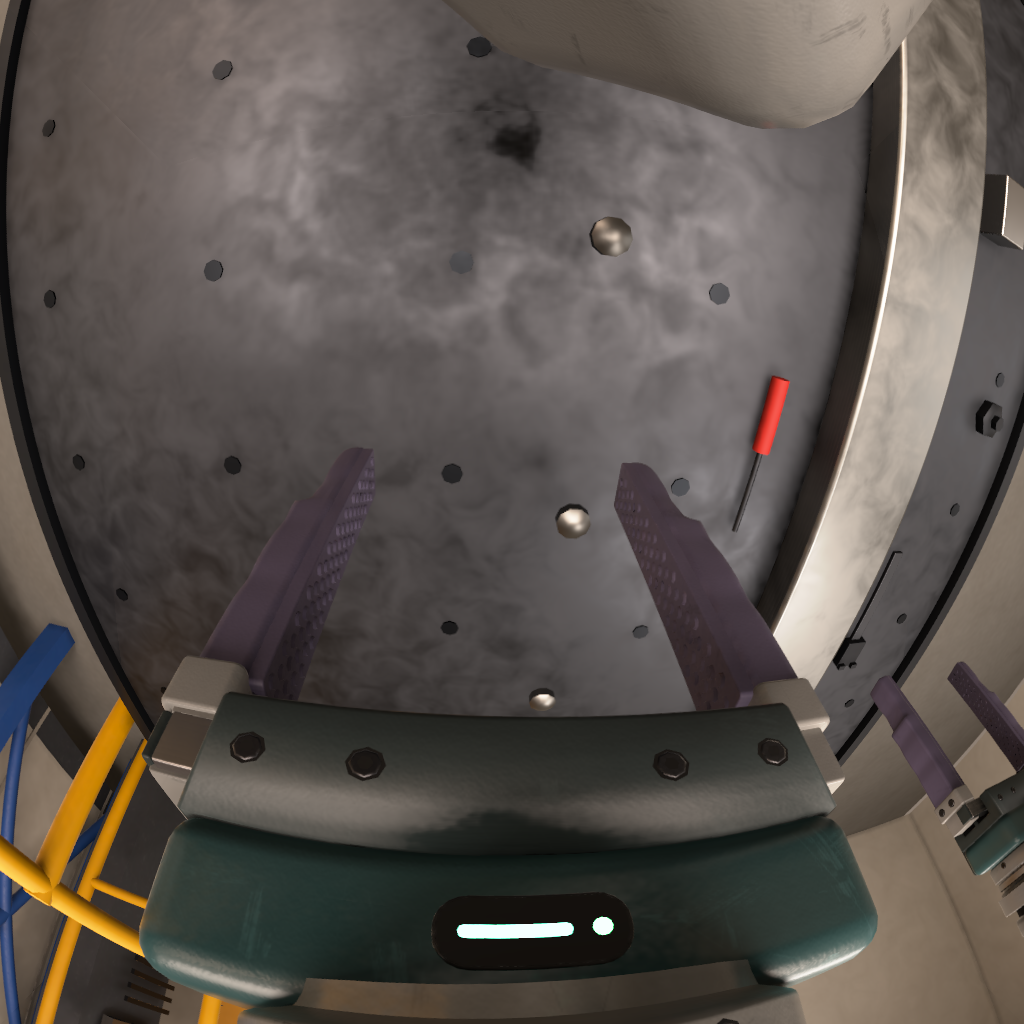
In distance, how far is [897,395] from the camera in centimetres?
46.5

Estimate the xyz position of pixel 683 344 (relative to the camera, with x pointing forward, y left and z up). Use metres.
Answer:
(0.498, -0.181, 0.177)

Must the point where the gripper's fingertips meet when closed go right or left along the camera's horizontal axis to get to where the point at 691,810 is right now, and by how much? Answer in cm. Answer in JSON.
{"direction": "right", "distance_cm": 2.6}

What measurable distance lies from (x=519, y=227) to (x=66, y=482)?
0.695m

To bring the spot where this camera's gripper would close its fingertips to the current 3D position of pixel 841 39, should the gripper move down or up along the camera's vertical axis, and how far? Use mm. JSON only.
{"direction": "up", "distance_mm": 36}

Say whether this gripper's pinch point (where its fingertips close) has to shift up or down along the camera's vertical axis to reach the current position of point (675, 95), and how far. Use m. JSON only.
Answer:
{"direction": "up", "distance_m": 0.042}

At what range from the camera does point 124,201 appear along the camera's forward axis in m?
0.377

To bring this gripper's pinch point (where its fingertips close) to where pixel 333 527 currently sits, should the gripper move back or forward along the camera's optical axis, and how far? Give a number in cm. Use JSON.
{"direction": "back", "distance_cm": 5.0}

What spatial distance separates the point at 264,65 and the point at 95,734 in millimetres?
3548

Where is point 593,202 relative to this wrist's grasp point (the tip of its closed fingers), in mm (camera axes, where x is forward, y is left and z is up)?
(258, -83, 287)

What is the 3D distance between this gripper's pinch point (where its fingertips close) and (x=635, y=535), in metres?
0.050

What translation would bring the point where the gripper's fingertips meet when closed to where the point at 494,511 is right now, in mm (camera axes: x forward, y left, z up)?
(421, 15, -11)

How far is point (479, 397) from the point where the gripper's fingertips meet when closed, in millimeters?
371

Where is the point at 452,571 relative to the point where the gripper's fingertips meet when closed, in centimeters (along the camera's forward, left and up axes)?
(46.0, 6.9, -8.5)

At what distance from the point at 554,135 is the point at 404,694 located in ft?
2.476

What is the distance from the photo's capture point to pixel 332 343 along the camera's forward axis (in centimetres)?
48.4

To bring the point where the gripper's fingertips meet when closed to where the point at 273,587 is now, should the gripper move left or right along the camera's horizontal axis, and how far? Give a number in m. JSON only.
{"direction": "left", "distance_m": 0.043}

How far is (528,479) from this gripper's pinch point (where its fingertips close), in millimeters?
404

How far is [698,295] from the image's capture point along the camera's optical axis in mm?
472

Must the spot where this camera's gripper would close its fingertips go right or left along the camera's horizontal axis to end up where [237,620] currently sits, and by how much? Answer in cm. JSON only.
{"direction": "left", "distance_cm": 4.6}
